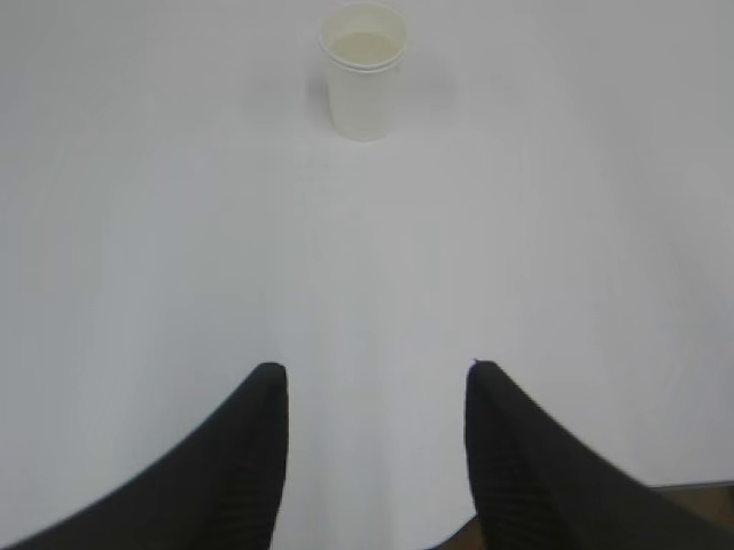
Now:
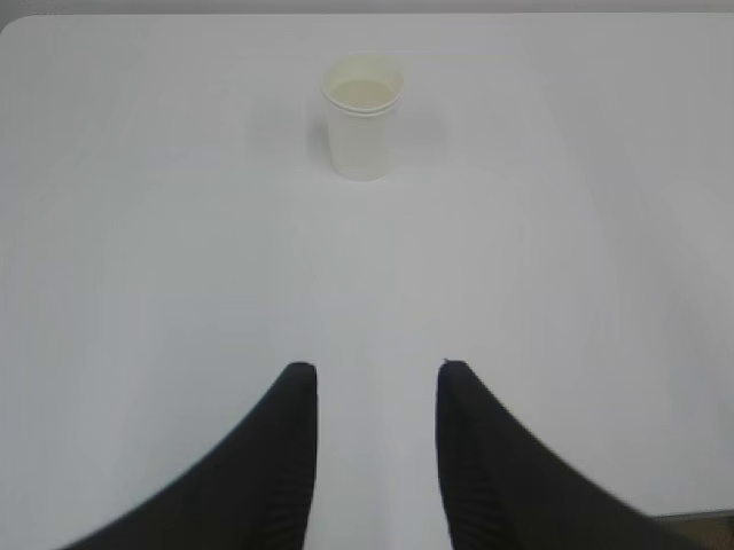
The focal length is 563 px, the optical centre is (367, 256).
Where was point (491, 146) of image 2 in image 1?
[499, 102]
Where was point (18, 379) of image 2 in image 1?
[16, 350]
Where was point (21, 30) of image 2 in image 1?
out of view
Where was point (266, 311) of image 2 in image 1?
[267, 278]
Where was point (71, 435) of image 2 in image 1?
[72, 407]
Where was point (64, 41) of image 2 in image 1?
out of view
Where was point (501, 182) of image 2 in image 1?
[510, 141]
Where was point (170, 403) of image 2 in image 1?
[171, 374]
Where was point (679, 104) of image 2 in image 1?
[698, 56]
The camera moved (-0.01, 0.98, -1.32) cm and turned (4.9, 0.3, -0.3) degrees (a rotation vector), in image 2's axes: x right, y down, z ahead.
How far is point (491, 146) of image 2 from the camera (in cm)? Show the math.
In image 1: (499, 102)
Lens distortion: small
Corrected for the turn = (499, 102) rotated by (-4.9, -0.3, 0.3) degrees = (494, 154)
Parallax in y = 154 - 146 = 8 px, too small to triangulate
Depth by eye ≈ 52.8 cm
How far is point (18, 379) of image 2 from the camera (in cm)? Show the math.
In image 1: (16, 350)
Lens distortion: small
Corrected for the turn = (16, 350) rotated by (-4.9, -0.3, 0.3) degrees = (5, 399)
Parallax in y = 399 - 379 = 20 px
Pixels from centre = 399 - 256 = 143 px
Depth = (focal length × move down - pixels from centre × move ahead) / parallax = (563 × 0.98 - 143 × (-1.32)) / 20 = (551.74 - (-188.76)) / 20 = 740.5 / 20 = 37.0 cm
